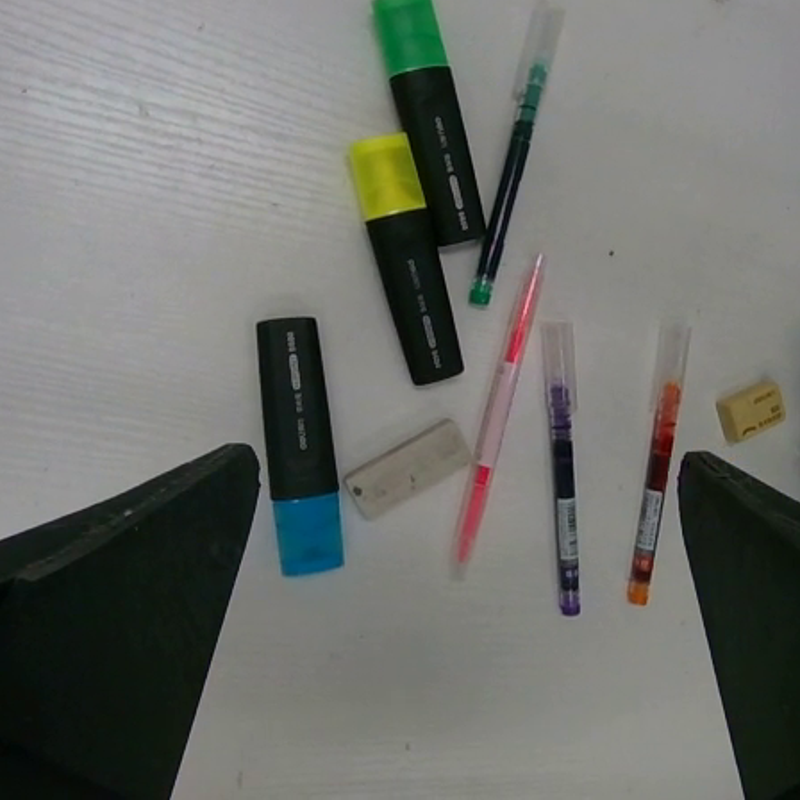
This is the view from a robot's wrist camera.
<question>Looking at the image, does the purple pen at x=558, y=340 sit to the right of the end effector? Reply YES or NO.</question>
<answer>YES</answer>
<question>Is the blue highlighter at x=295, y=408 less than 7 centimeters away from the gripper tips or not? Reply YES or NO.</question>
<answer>NO</answer>
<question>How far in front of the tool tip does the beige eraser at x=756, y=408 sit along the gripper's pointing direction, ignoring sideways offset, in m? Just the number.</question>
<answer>0.136</answer>
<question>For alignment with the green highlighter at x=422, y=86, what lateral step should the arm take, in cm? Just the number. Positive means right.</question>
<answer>-2.4</answer>
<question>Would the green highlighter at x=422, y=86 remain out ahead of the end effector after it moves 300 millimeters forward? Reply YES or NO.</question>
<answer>NO</answer>
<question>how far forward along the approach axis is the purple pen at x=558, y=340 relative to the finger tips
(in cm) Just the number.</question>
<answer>14.3</answer>
